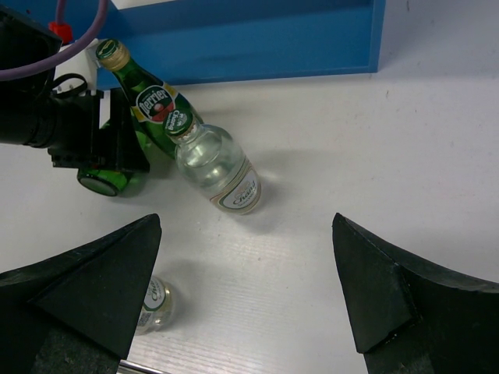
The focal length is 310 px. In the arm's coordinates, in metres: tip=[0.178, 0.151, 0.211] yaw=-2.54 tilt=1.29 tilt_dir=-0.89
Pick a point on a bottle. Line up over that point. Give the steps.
Bottle: pixel (212, 161)
Spot straight below the gripper: (304, 275)
Error right in the image ≈ -0.061 m
Error up in the image ≈ 0.087 m
Image right, in the arm's axes = (cos(yaw), sin(yaw)) = (cos(-2.54), sin(-2.54)) = (-0.824, -0.566)
Image up, in the arm's axes = (-sin(yaw), cos(yaw)) = (0.566, -0.824)
Move = error right * image right + error up * image up = -0.061 * (-0.824, -0.566) + 0.087 * (0.566, -0.824) = (0.100, -0.037) m
Target = tip + move = (0.178, 0.151) + (0.100, -0.037) = (0.278, 0.114) m
Length of the move = sqrt(0.100^2 + (-0.037)^2) = 0.107 m
Lined up to begin with (within 0.02 m)? 0.107 >= 0.02, so no
